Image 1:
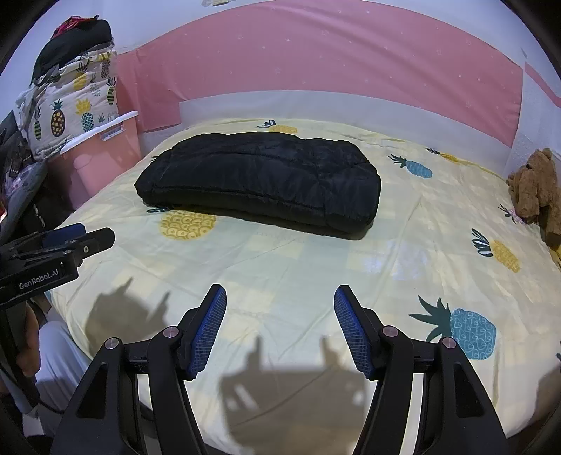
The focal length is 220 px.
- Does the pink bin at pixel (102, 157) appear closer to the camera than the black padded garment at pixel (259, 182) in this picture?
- no
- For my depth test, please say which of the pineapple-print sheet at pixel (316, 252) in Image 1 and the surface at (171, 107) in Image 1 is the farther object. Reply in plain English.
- The surface at (171, 107) in Image 1 is farther.
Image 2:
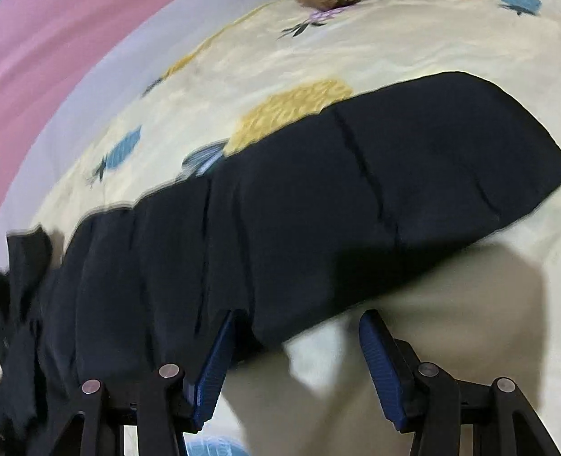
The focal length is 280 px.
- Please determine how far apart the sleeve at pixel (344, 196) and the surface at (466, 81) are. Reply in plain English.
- It comes to 11.8 centimeters.
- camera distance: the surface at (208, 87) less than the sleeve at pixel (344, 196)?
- no
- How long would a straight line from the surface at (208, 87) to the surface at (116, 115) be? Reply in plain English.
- The distance is about 38.9 centimeters.
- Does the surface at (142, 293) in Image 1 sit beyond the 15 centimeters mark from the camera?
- yes
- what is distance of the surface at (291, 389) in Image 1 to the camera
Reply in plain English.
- About 17.7 centimeters from the camera.
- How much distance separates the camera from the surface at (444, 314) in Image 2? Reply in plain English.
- Somewhere near 9.4 centimeters.
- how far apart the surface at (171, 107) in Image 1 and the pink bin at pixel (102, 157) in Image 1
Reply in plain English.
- ~55.3 centimeters
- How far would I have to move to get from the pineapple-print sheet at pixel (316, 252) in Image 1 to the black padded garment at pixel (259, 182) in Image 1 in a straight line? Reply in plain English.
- It's about 13.9 centimeters.
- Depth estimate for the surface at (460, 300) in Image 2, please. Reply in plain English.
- Maybe 9.4 centimeters.
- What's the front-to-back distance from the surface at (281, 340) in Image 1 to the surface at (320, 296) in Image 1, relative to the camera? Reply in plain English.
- Just about 4.5 centimeters.
